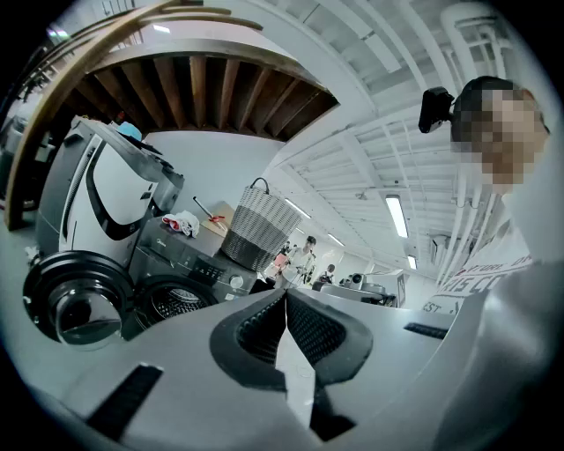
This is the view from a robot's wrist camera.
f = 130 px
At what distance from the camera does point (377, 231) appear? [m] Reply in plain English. Measured from the camera, point (377, 231) is 3.09 m away.
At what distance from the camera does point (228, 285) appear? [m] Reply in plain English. Measured from the camera, point (228, 285) is 0.58 m away.
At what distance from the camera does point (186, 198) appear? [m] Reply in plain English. Measured from the camera, point (186, 198) is 1.56 m away.
